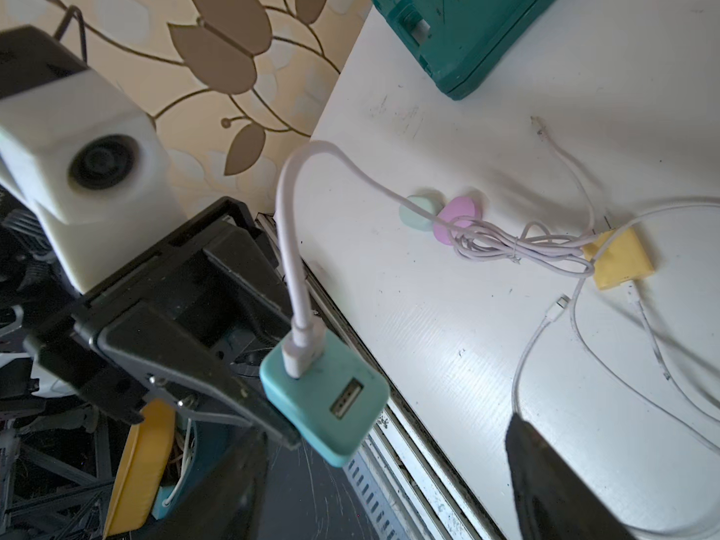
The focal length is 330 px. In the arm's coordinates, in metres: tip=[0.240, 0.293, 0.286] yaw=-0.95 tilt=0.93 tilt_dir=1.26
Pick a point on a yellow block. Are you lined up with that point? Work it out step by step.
Yellow block: pixel (619, 258)
Where the gripper would land if lowered straight down: (572, 374)
Gap right in the image ≈ 0.049 m
Gap up in the image ≈ 0.091 m
Image right, in the arm's axes = (cos(yaw), sin(yaw)) = (cos(-0.95), sin(-0.95)) = (0.582, -0.813)
Image up, in the arm's axes = (-sin(yaw), cos(yaw)) = (0.813, 0.582)
Move = gap right × image right + gap up × image up = 0.049 × (0.582, -0.813) + 0.091 × (0.813, 0.582) = (0.103, 0.013) m
Target = tip + move = (0.240, 0.293) + (0.103, 0.013) = (0.343, 0.306) m
Distance to move = √(0.103² + 0.013²) = 0.104 m
Lined up (within 0.02 m)? 0.104 ≥ 0.02, so no
